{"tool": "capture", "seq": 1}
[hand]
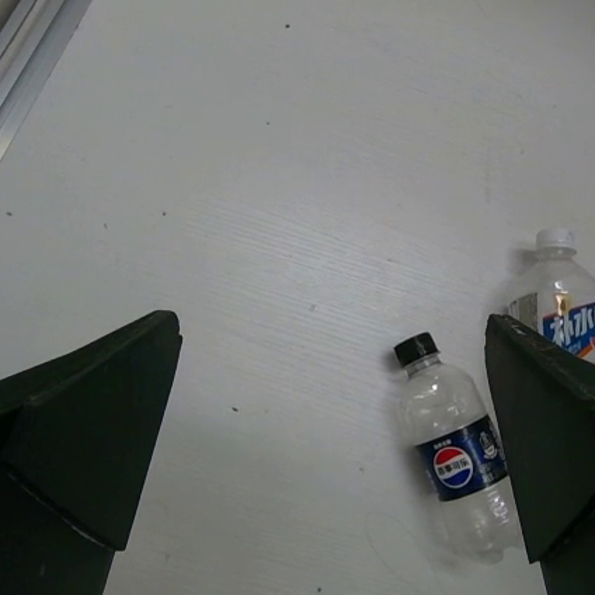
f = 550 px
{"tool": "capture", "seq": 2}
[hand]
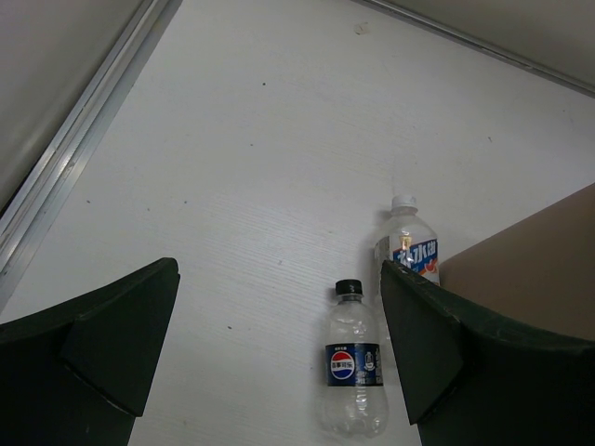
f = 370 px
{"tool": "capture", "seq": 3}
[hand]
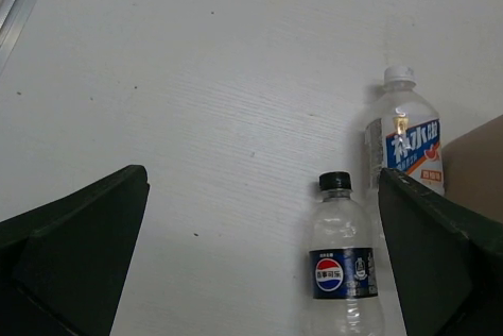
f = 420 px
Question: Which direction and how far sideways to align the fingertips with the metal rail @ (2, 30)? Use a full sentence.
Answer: The left/right gap between the gripper fingers and the metal rail @ (2, 30) measures 278 mm left.

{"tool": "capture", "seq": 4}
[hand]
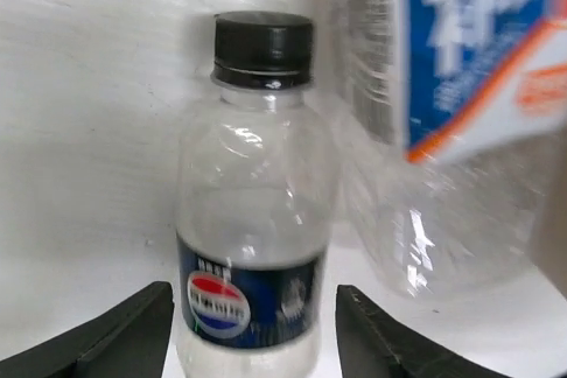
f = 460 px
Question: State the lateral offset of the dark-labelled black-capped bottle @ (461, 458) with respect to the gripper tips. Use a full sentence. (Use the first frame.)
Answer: The TCP must translate sideways to align with the dark-labelled black-capped bottle @ (461, 458), by 79 mm right.

